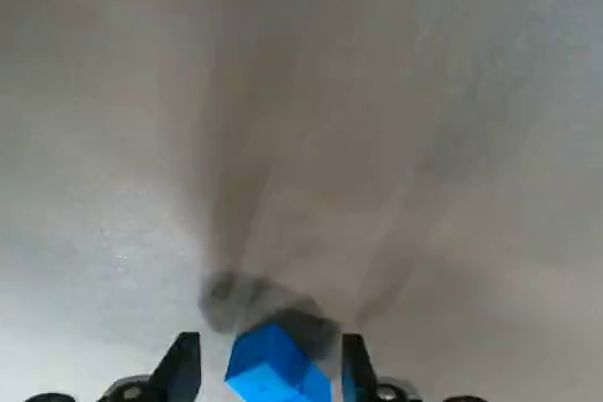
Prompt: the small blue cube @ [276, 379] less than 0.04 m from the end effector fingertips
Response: yep

